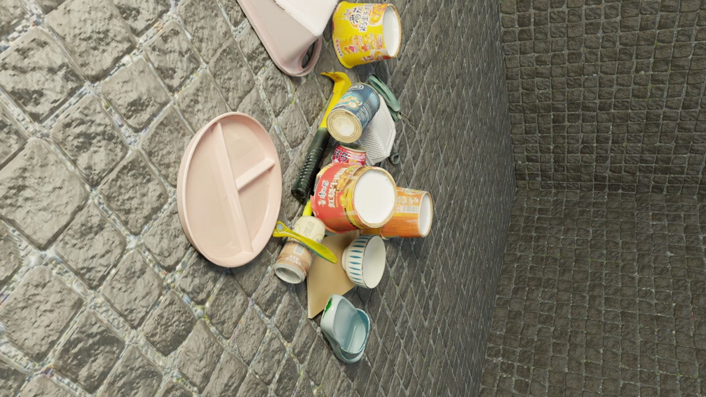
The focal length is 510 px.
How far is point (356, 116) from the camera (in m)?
0.949
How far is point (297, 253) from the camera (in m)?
0.880
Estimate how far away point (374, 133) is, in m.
1.146
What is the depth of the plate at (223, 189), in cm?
75.6
